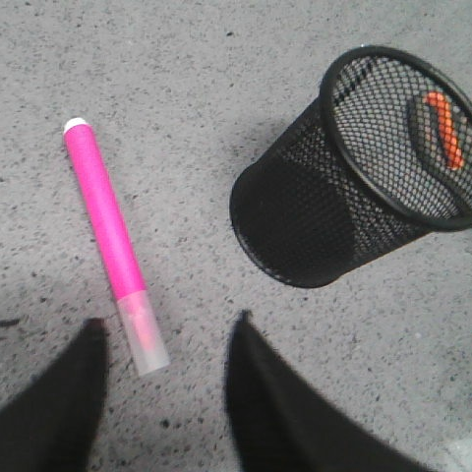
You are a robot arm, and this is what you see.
<question>Align with the pen at column 108, row 240: left or right?</question>
<answer>Should be left.</answer>
<question>How far should the end effector advance along its axis to be level with the pen at column 108, row 240 (mm)?</question>
<answer>116 mm.</answer>
